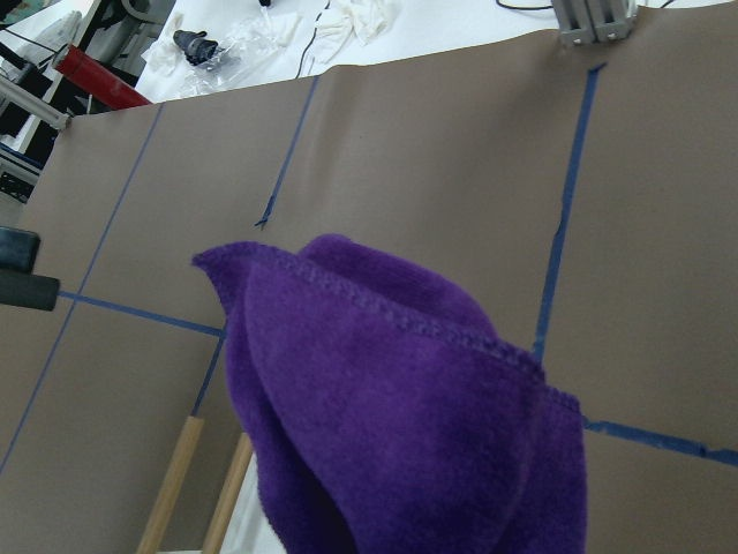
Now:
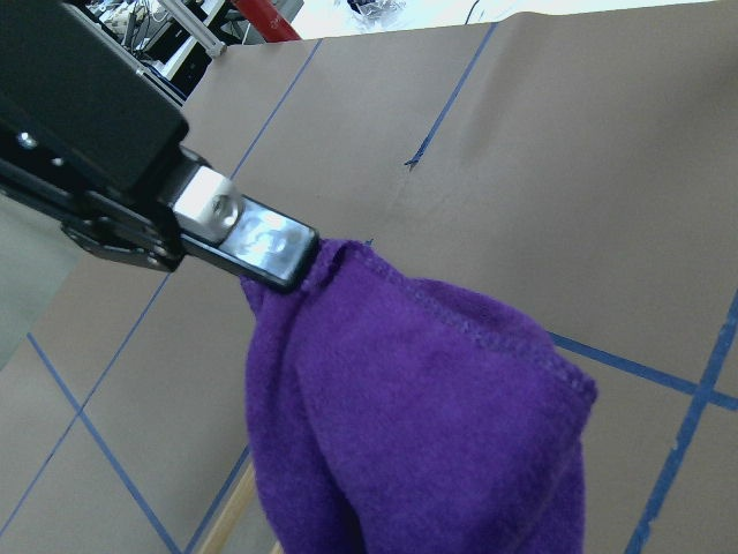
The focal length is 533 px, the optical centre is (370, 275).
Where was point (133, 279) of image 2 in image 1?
[7, 380]
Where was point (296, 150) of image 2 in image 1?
[154, 221]
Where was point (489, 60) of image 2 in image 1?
[317, 114]
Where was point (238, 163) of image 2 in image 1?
[100, 237]
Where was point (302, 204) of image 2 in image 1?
[166, 276]
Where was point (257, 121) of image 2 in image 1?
[112, 194]
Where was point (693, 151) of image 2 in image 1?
[490, 185]
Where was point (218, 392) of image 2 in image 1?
[110, 486]
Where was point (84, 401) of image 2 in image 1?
out of view
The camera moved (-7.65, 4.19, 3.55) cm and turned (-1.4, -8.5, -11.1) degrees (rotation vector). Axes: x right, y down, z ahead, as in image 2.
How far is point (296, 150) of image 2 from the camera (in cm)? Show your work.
Same point in image 1: (154, 221)
Lens distortion: small
With the camera's turn undone = (154, 221) rotated by (1.4, 8.5, 11.1) degrees = (255, 179)
Disparity in x = 255 − 296 = -41 px
Pixels from centre = 255 − 370 = -115 px
Depth = (focal length × move right − pixels from centre × move ahead) / disparity = (533 × (-7.65) − (-115) × 3.55) / (-41) = (-4077.45 − (-408.25)) / (-41) = -3669.2 / (-41) = 89.5 cm
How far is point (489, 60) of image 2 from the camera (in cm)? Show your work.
Same point in image 1: (317, 114)
Lens distortion: small
With the camera's turn undone = (317, 114) rotated by (1.4, 8.5, 11.1) degrees = (429, 100)
Disparity in x = 429 − 489 = -60 px
Pixels from centre = 429 − 370 = 59 px
Depth = (focal length × move right − pixels from centre × move ahead) / disparity = (533 × (-7.65) − 59 × 3.55) / (-60) = (-4077.45 − 209.45) / (-60) = -4286.9 / (-60) = 71.4 cm
